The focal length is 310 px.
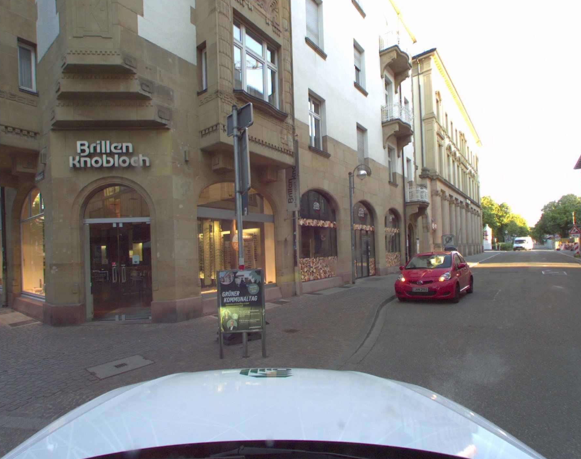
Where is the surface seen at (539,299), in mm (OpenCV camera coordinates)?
(6675, 1882, 9086)

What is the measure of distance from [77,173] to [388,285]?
1096cm

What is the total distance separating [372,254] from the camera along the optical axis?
1664 centimetres

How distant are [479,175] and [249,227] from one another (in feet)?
167

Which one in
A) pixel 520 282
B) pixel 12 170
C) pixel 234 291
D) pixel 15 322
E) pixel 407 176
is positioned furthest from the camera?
pixel 407 176

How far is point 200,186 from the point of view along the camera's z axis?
743 centimetres

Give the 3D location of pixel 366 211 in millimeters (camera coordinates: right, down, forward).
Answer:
(3881, -918, 16954)

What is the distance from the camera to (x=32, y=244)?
8932 millimetres

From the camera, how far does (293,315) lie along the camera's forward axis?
7.17 metres

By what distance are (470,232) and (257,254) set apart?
39.4 meters

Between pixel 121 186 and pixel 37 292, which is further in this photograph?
pixel 37 292

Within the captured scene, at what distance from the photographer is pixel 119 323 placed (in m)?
6.36

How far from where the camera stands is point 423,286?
8972mm

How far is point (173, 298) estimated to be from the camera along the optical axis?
6633 mm

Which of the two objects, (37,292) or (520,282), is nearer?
(37,292)

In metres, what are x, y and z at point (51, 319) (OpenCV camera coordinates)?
(-5.14, 1.90, 6.21)

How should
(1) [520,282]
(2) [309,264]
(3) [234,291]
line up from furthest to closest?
(1) [520,282] > (2) [309,264] > (3) [234,291]

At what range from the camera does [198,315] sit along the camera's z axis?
277 inches

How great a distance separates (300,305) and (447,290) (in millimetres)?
3950

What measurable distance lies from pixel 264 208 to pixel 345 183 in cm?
495

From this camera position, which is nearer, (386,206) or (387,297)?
(387,297)

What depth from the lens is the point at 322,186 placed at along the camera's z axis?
12.2 metres

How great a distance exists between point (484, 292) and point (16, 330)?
12623 millimetres
